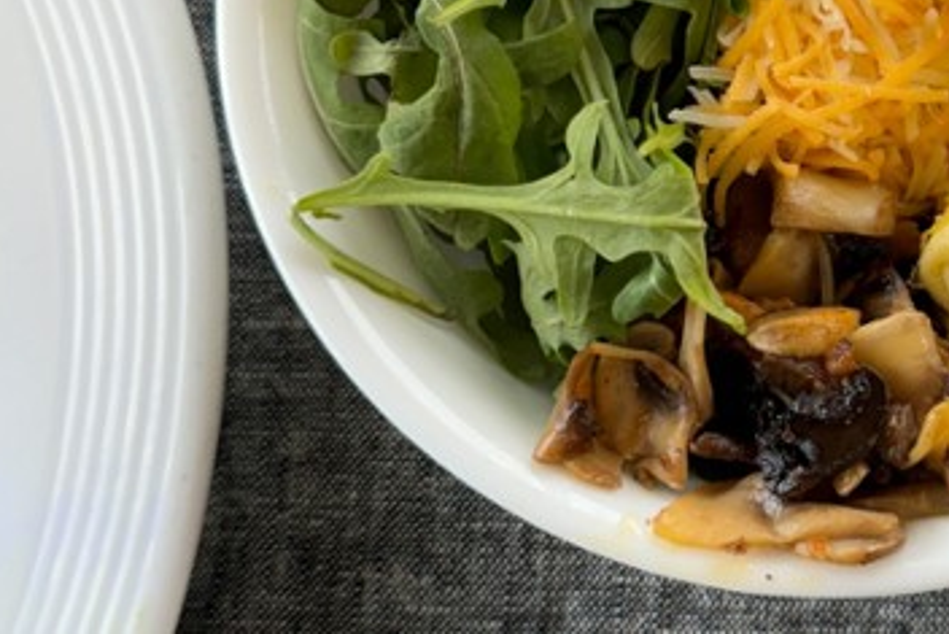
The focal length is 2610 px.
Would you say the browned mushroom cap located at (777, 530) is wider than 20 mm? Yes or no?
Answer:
No
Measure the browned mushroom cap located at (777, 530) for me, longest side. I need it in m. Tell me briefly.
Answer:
The real-world length of the browned mushroom cap located at (777, 530) comes to approximately 0.032 m.
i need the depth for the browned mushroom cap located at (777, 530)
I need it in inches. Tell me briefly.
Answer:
The browned mushroom cap located at (777, 530) sits 13.4 in from the camera.
